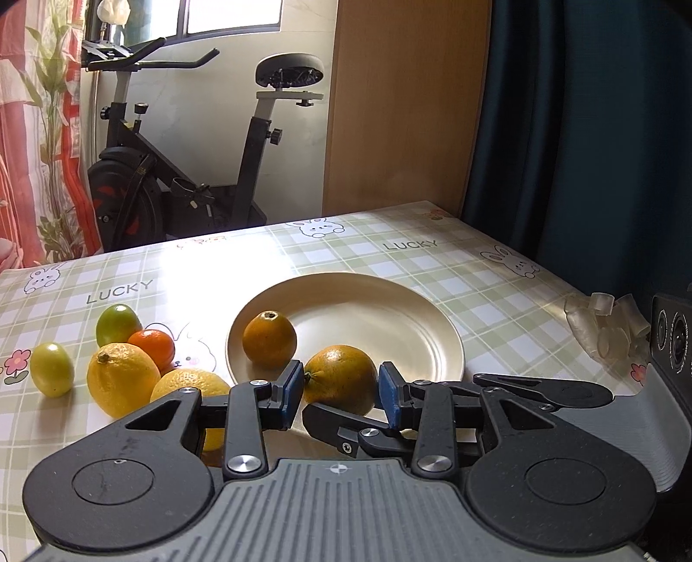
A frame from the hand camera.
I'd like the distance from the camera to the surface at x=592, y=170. Around 36.2 centimetres
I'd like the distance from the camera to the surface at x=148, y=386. Around 18.5 centimetres
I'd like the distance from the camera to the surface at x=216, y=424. Around 9.2 centimetres
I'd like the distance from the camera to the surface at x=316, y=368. Around 15.9 centimetres
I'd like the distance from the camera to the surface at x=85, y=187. Around 85.6 centimetres
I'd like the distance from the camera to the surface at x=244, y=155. Around 93.4 centimetres
